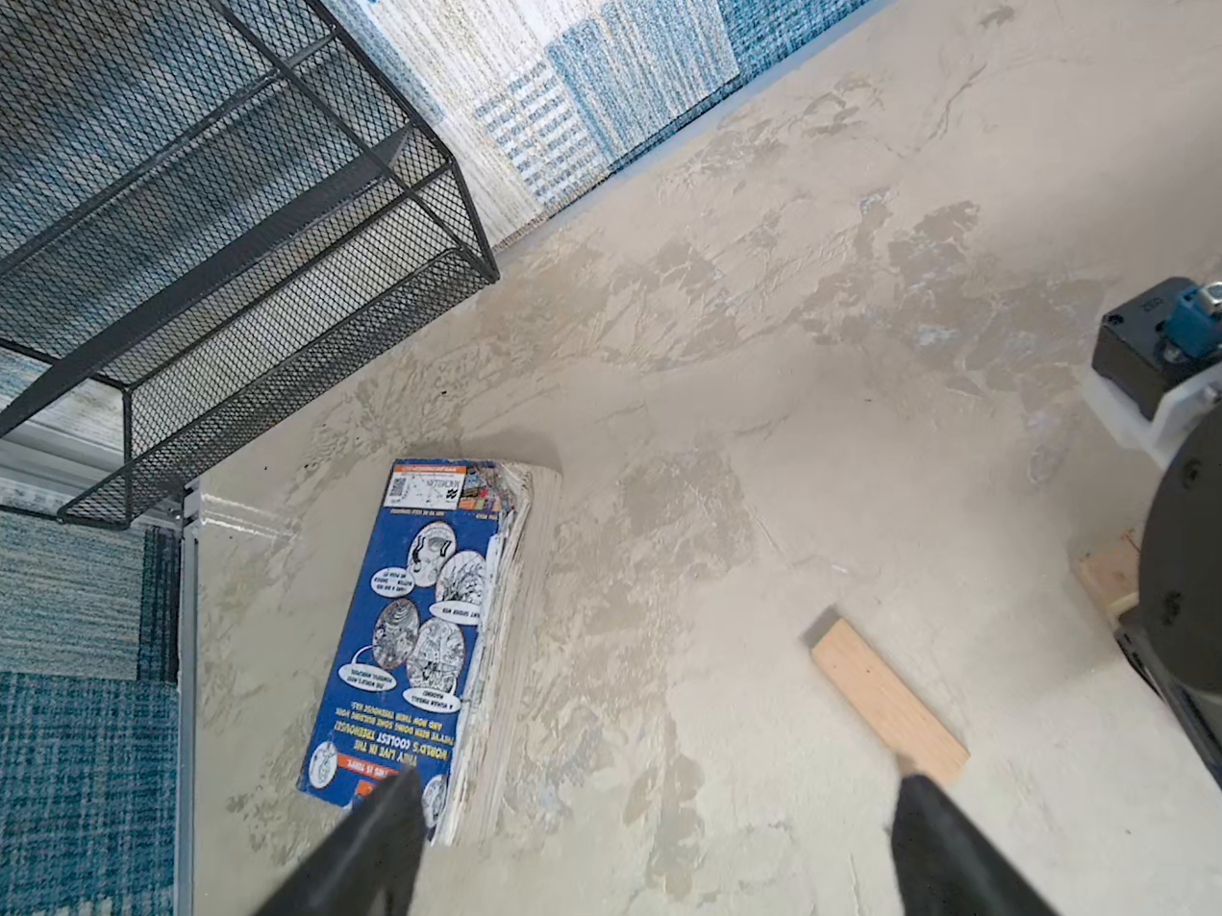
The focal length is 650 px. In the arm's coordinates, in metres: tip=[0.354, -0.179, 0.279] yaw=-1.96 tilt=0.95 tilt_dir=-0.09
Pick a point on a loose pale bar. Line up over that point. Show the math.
Loose pale bar: at (888, 703)
Going straight down, the gripper lands at: (849, 707)
Error right in the image ~ 0.018 m
Error up in the image ~ 0.002 m
Image right, in the arm's axes = (cos(yaw), sin(yaw)) = (cos(-1.96), sin(-1.96)) = (-0.379, -0.925)
Image up, in the arm's axes = (-sin(yaw), cos(yaw)) = (0.925, -0.379)
Move = error right * image right + error up * image up = 0.018 * (-0.379, -0.925) + 0.002 * (0.925, -0.379) = (-0.005, -0.017) m
Target = tip + move = (0.354, -0.179) + (-0.005, -0.017) = (0.349, -0.196) m
Length of the move = sqrt((-0.005)**2 + (-0.017)**2) = 0.018 m
Lined up to begin with (within 0.02 m)? 0.018 < 0.02, so yes
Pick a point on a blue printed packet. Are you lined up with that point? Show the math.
Blue printed packet: at (420, 629)
Going straight down, the gripper lands at: (849, 707)
Error right in the image ~ -0.247 m
Error up in the image ~ 0.040 m
Image right, in the arm's axes = (cos(yaw), sin(yaw)) = (cos(-1.96), sin(-1.96)) = (-0.379, -0.925)
Image up, in the arm's axes = (-sin(yaw), cos(yaw)) = (0.925, -0.379)
Move = error right * image right + error up * image up = -0.247 * (-0.379, -0.925) + 0.040 * (0.925, -0.379) = (0.131, 0.213) m
Target = tip + move = (0.354, -0.179) + (0.131, 0.213) = (0.485, 0.034) m
Length of the move = sqrt(0.131**2 + 0.213**2) = 0.250 m
Lined up (within 0.02 m)? 0.250 >= 0.02, so no
